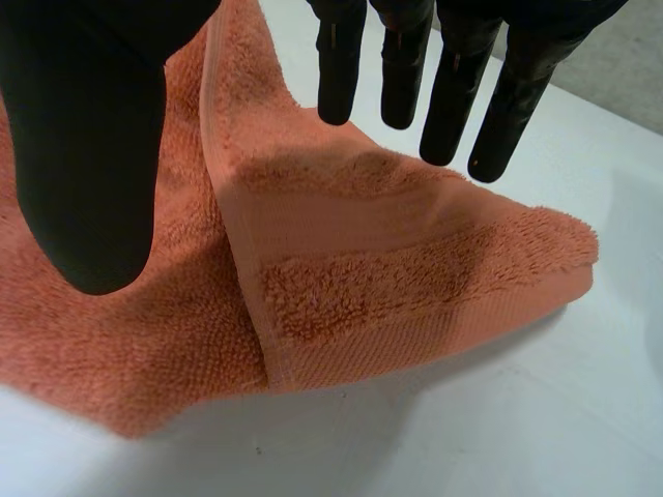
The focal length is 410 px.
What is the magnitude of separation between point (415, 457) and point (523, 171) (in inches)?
10.46

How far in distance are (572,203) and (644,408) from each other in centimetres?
17.2

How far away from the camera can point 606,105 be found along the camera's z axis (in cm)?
56.3

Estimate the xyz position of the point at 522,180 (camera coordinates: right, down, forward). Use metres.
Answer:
(0.153, -0.051, 0.319)

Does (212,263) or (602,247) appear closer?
(212,263)

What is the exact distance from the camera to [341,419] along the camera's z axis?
0.480 ft

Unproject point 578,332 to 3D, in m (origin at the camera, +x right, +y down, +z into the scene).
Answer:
(0.130, 0.046, 0.210)

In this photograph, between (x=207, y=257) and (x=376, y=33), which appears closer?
(x=207, y=257)

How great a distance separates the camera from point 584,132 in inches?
17.97

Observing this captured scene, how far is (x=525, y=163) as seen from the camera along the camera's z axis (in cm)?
34.5

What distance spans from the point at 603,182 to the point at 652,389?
0.743ft

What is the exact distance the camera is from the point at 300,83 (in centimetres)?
33.9

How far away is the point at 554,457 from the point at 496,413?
0.026 metres

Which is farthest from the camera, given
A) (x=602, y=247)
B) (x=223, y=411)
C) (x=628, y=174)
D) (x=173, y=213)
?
(x=628, y=174)

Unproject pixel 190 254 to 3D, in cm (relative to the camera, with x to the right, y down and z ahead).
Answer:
(-5.9, 0.4, 17.6)

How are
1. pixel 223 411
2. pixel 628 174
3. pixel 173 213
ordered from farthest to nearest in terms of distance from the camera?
pixel 628 174, pixel 173 213, pixel 223 411

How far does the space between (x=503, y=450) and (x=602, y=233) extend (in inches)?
8.20

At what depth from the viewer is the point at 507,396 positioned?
0.171 m

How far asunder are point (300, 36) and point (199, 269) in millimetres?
339

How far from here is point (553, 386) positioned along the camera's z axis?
18.1cm

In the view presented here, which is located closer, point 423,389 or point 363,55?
point 423,389

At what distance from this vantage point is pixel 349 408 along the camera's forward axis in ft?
0.492

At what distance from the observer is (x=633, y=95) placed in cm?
54.3
